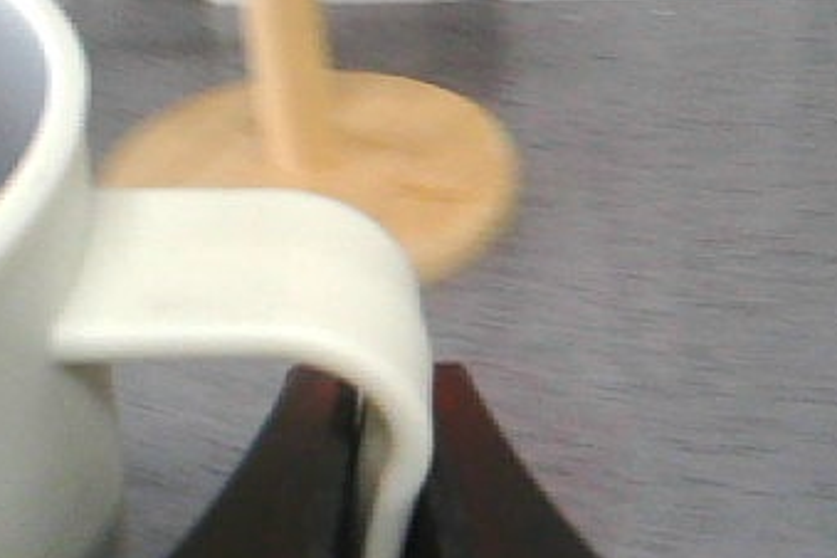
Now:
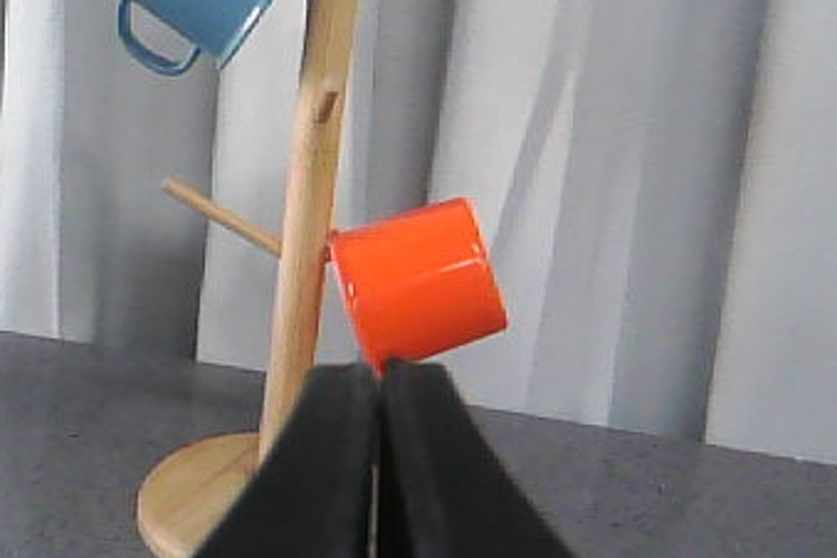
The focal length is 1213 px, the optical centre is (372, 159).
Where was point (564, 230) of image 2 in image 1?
out of view
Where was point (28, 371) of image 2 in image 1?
out of view
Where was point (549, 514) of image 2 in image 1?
[727, 125]
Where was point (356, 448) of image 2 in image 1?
on the gripper
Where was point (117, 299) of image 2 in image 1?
out of view
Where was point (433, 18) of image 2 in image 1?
out of view
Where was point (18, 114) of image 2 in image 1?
out of view
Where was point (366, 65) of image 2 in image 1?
out of view
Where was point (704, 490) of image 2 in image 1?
out of view
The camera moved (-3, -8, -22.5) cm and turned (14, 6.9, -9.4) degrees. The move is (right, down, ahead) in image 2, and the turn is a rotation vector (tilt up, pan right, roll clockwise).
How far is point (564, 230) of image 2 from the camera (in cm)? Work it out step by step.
In image 1: out of view, so can't triangulate
Estimated depth ≈ 70.3 cm
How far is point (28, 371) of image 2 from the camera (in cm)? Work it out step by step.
In image 1: out of view, so can't triangulate
Estimated depth ≈ 71.9 cm
